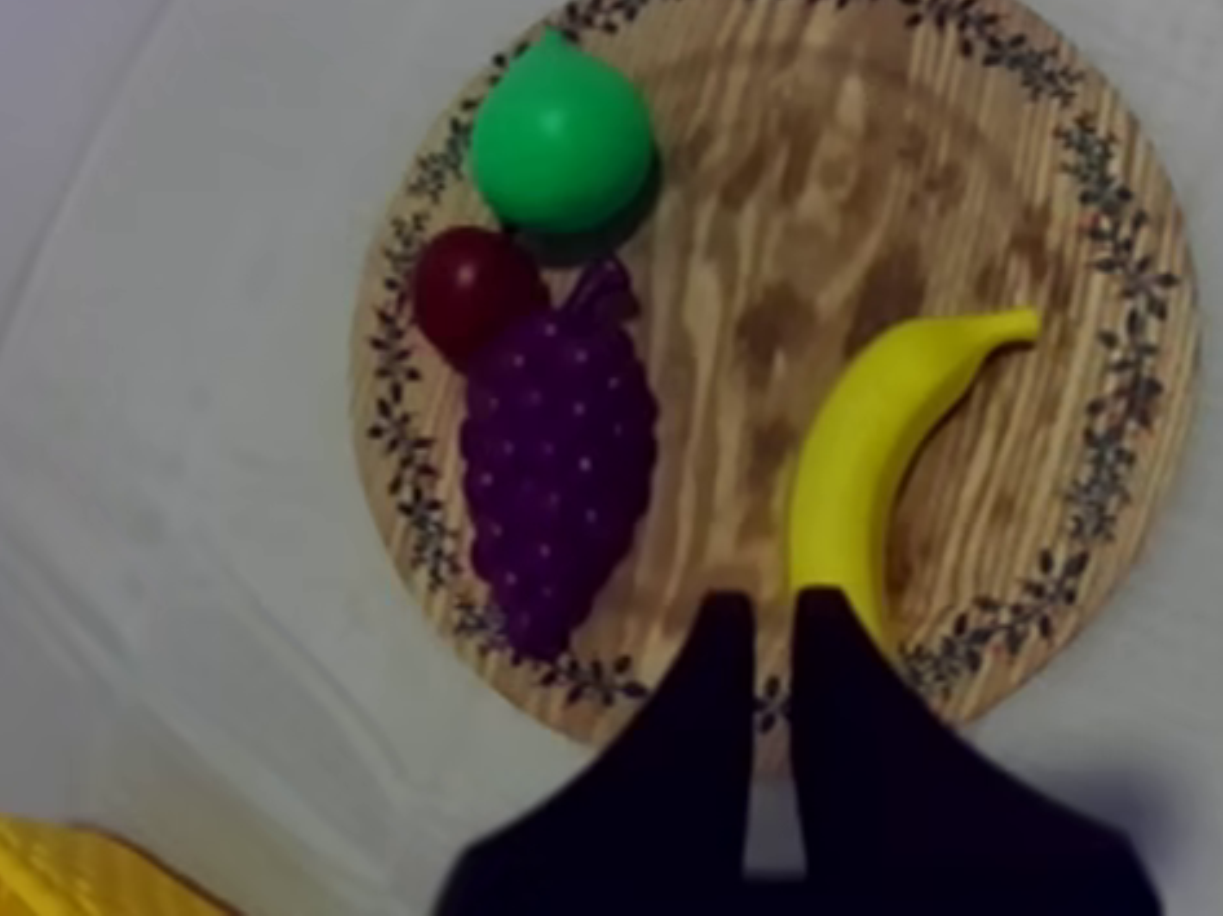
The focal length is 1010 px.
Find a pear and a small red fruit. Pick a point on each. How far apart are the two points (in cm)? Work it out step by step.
Pear: at (564, 148), depth: about 35.5 cm
Small red fruit: at (474, 288), depth: about 36.2 cm
Gap in the image plane: about 6.2 cm
Depth gap = 36.2 - 35.5 = 0.7 cm
Total distance = sqrt(gap in the image plane^2 + depth gap^2) = sqrt(6.2^2 + 0.7^2) = 6.2 cm
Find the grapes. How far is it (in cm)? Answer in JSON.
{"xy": [557, 461], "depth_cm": 32.9}
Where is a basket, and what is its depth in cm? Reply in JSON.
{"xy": [21, 873], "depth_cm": 28.6}
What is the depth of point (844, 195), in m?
0.383
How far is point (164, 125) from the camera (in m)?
0.496
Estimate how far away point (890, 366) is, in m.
0.333
